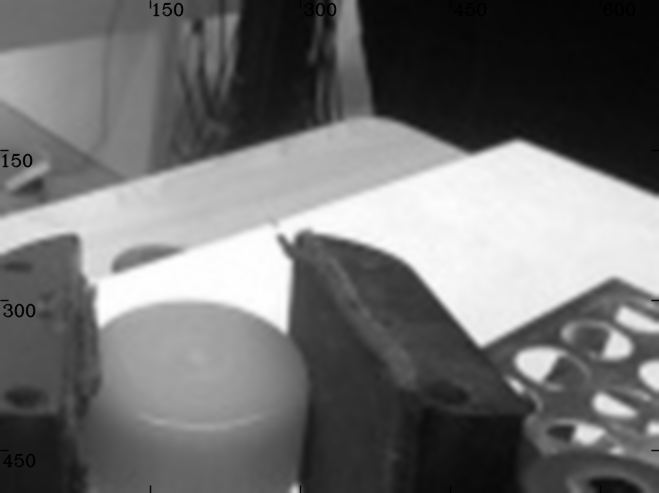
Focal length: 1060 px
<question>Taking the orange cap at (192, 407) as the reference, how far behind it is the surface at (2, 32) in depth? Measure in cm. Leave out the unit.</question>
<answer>152.6</answer>
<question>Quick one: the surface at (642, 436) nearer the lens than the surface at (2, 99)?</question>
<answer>Yes.</answer>
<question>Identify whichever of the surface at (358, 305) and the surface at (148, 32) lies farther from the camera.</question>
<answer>surface at (148, 32)</answer>
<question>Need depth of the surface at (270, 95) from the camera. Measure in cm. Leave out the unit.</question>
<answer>157.4</answer>
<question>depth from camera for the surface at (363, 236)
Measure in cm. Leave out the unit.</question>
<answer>51.8</answer>
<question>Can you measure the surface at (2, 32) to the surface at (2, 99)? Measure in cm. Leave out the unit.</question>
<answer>76.2</answer>
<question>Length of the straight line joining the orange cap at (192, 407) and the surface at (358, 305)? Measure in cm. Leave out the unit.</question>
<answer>1.7</answer>
